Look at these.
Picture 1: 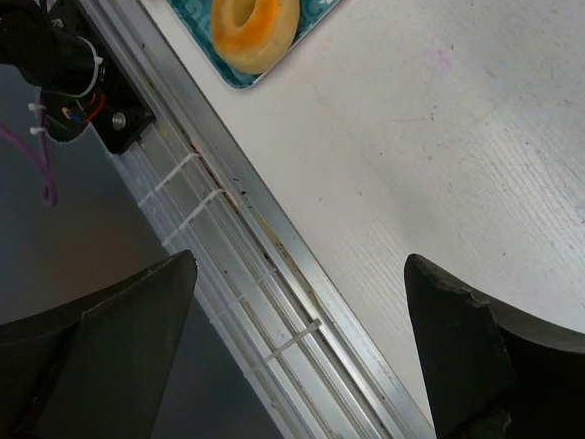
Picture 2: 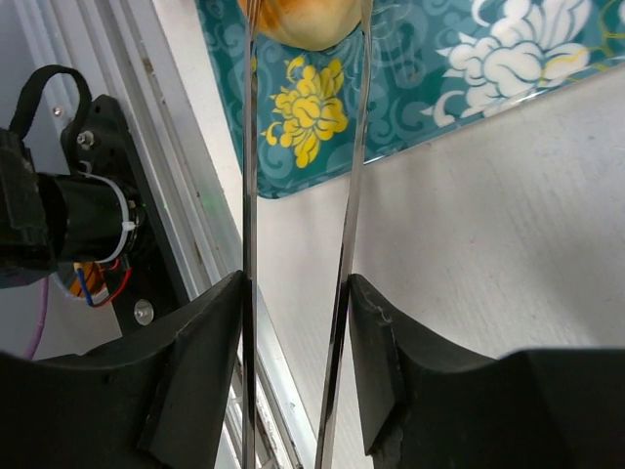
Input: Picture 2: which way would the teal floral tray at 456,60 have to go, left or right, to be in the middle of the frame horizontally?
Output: Left
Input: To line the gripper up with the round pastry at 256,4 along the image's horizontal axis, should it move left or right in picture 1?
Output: Left
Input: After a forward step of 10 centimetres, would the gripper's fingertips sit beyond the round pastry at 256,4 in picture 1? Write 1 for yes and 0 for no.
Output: 0
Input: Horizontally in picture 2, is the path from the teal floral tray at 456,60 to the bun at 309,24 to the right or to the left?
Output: Left
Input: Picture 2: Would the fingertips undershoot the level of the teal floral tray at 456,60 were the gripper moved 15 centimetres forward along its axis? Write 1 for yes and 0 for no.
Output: 0
